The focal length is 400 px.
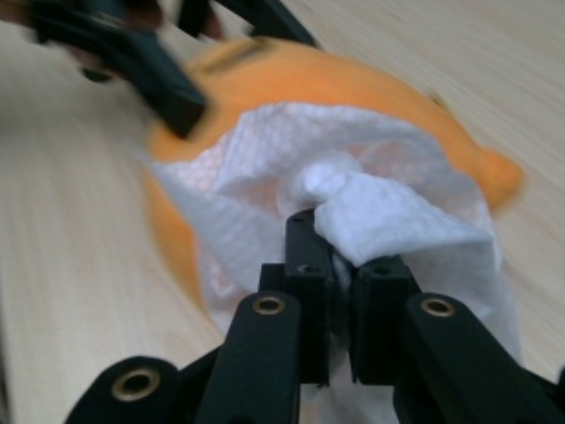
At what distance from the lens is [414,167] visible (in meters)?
0.106

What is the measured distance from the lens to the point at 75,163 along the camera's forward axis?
0.837 feet

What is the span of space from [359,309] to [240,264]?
40mm

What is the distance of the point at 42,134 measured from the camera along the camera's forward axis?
0.276 metres

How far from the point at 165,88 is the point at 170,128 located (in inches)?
0.53

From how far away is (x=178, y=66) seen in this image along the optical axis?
0.457ft

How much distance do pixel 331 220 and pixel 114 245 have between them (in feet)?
0.525

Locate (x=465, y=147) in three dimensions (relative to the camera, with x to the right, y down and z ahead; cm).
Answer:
(5.7, -2.0, 12.2)

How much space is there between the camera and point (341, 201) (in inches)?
3.62

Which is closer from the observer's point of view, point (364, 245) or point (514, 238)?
point (364, 245)

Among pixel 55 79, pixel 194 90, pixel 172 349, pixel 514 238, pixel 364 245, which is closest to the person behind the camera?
pixel 364 245

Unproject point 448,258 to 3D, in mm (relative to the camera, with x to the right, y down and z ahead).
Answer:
(39, 11, 93)

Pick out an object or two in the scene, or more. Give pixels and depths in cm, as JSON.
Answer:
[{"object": "toy", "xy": [315, 75], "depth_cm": 13.0}, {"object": "bunched white tissue", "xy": [379, 207], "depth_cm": 8.9}]

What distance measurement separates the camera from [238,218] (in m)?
0.103

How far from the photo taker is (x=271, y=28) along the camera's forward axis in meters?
0.183

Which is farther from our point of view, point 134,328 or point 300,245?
point 134,328

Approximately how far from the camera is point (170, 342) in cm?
17.8

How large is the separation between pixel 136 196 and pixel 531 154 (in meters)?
0.238
